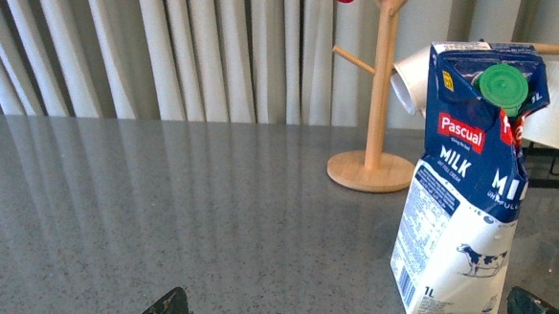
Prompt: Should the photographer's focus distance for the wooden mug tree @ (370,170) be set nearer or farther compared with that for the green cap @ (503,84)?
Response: farther

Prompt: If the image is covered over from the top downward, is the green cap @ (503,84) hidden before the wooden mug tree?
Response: yes

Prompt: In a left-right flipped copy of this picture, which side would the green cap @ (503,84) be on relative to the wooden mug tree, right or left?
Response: left

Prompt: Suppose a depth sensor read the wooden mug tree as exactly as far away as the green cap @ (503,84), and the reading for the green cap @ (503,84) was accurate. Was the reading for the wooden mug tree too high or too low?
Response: too low

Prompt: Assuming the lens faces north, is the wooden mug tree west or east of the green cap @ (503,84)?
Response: west

